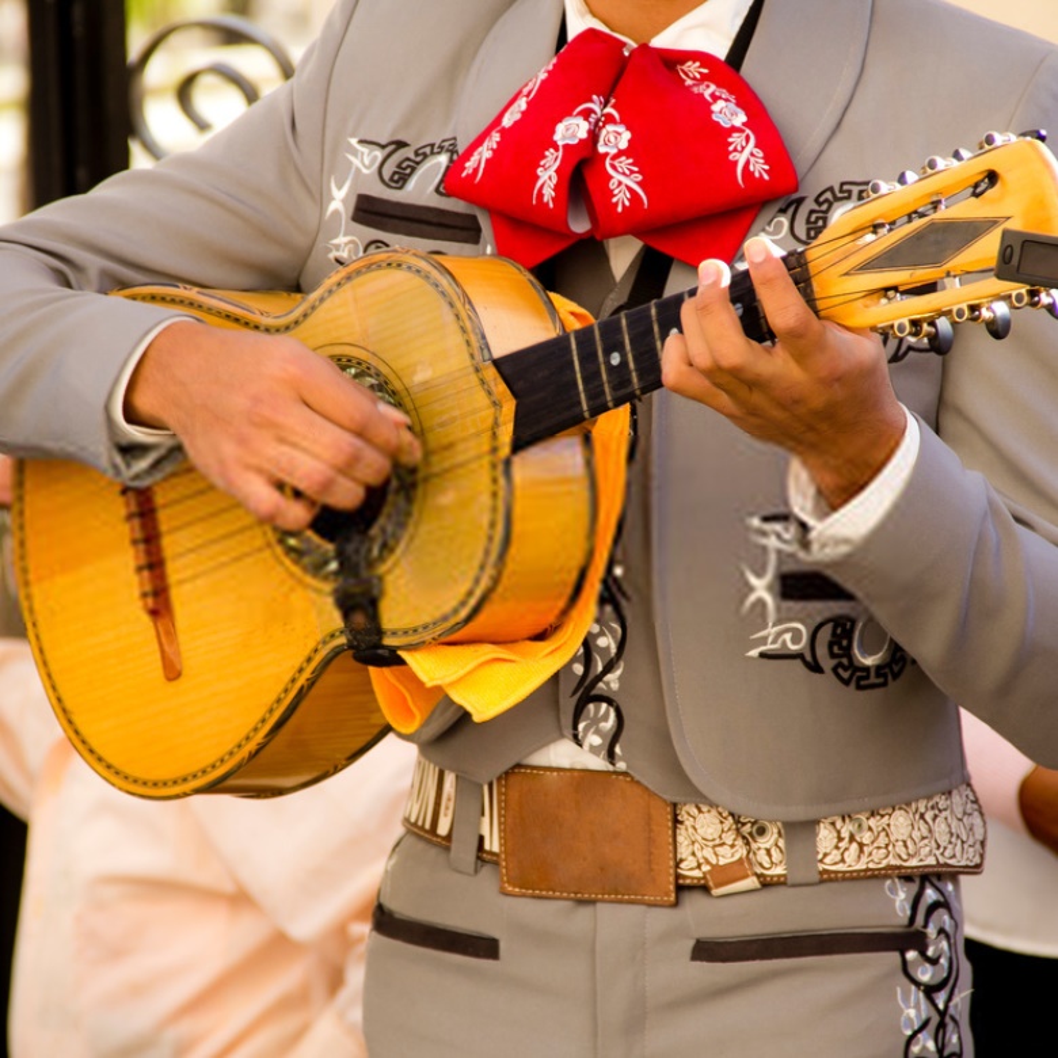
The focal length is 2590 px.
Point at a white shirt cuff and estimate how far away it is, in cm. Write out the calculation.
Location: (857, 509)
Edges: (803, 541), (917, 452)
Size in pixels = sqrt((917 - 803)^2 + (541 - 452)^2) = 145 px
Real size: about 8.1 cm
Depth = focal length * real size / size in pixels = 2590 * 8.1 / 145 = 144.7 cm
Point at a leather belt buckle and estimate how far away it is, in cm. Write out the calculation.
Location: (585, 837)
Edges: (499, 815), (674, 859)
Size in pixels = sqrt((674 - 499)^2 + (859 - 815)^2) = 180 px
Real size: about 11.1 cm
Depth = focal length * real size / size in pixels = 2590 * 11.1 / 180 = 159.7 cm
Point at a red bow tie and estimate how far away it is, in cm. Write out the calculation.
Location: (627, 155)
Edges: (451, 168), (781, 144)
Size in pixels = sqrt((781 - 451)^2 + (168 - 144)^2) = 331 px
Real size: about 20.5 cm
Depth = focal length * real size / size in pixels = 2590 * 20.5 / 331 = 160.4 cm
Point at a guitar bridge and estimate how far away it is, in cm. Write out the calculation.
Location: (152, 575)
Edges: (134, 488), (174, 678)
Size in pixels = sqrt((174 - 134)^2 + (678 - 488)^2) = 194 px
Real size: about 13.1 cm
Depth = focal length * real size / size in pixels = 2590 * 13.1 / 194 = 174.9 cm
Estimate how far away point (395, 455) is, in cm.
156.6
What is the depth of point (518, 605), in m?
1.52
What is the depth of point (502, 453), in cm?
151.9
